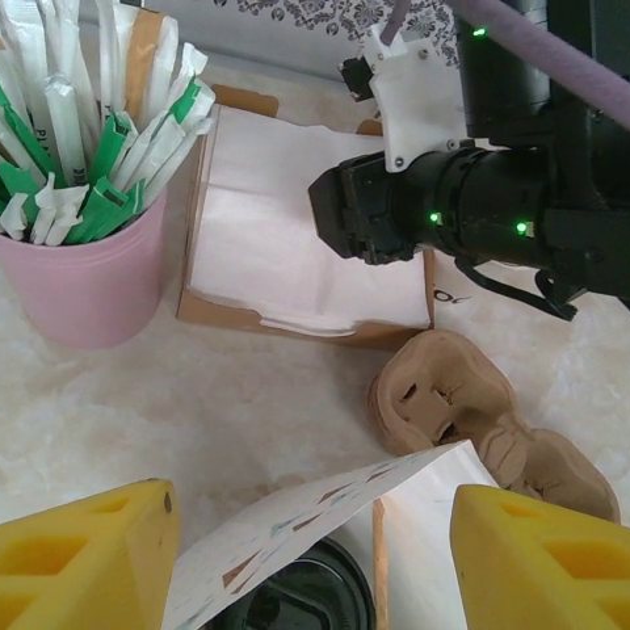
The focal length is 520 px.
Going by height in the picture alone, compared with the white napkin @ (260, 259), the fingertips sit lower.
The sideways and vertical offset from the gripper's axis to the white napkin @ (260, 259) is 4.5 cm to the left and 6.8 cm down.
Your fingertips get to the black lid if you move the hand 0.4 cm to the right, 16.7 cm down and 10.5 cm forward.
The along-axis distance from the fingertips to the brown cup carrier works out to 29.3 cm.
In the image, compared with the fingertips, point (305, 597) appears lower.
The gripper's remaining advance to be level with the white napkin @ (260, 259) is 32.9 cm.
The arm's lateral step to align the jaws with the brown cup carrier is 10.4 cm to the right.
